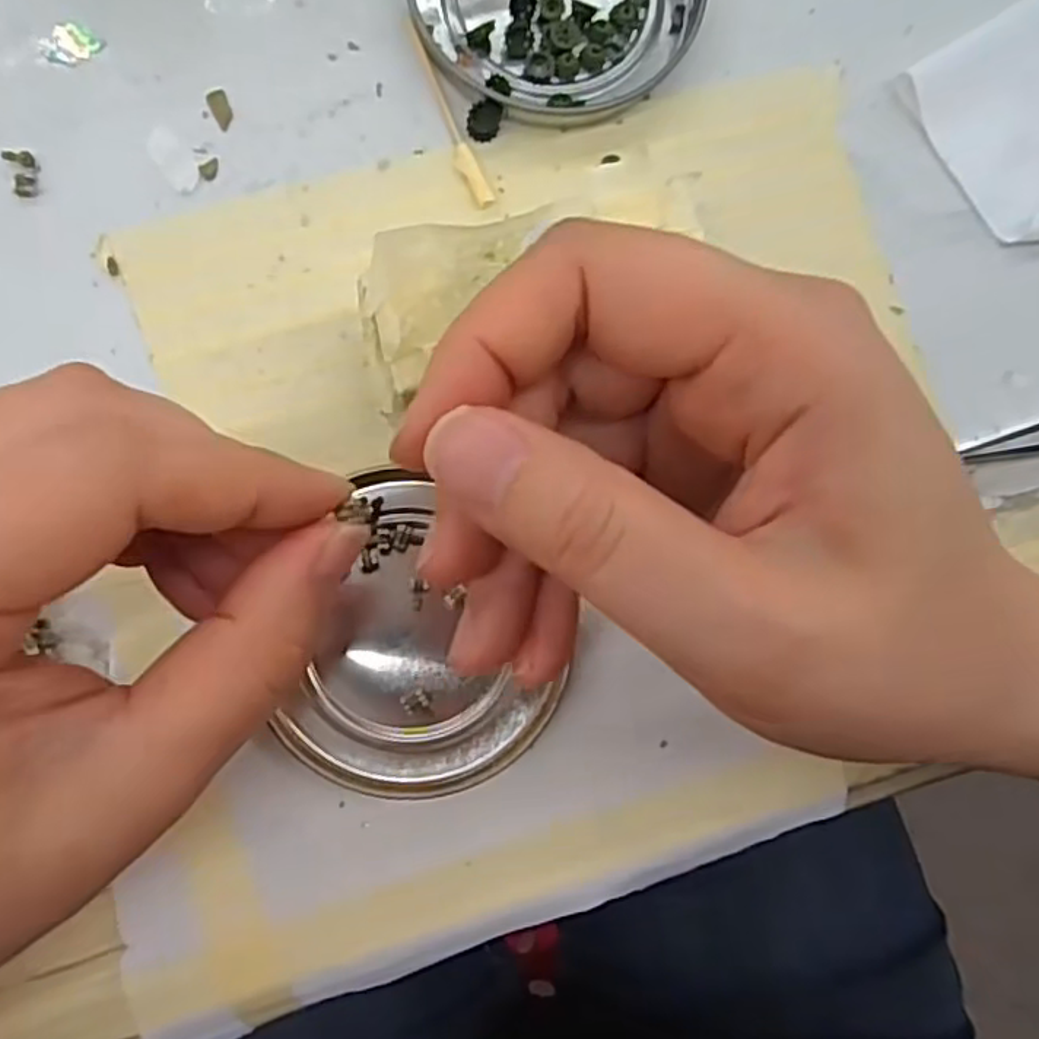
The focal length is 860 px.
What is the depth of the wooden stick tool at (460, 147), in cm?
23.0
